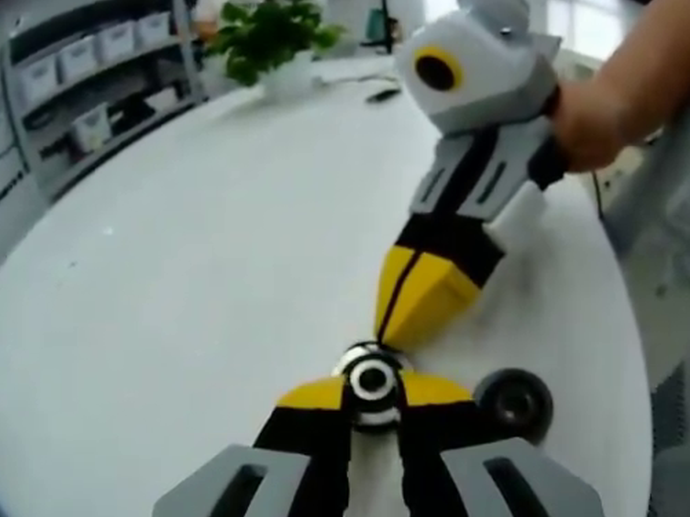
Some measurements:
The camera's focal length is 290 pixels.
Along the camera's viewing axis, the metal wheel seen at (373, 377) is 13 cm out.
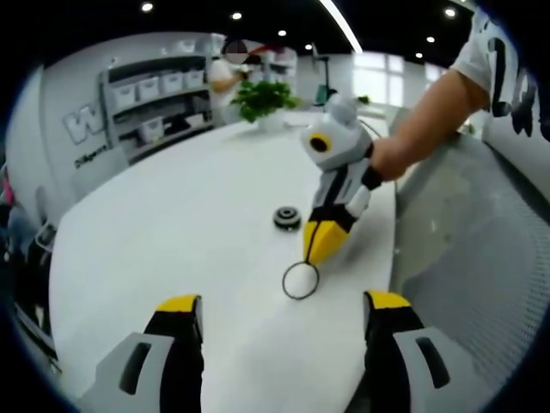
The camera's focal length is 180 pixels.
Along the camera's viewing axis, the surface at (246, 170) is 48 cm out.
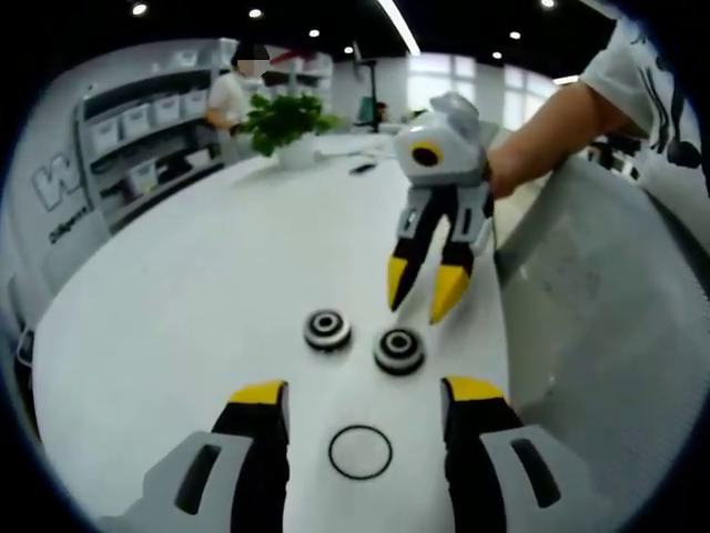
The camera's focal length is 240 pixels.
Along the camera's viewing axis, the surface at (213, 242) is 37 cm out.
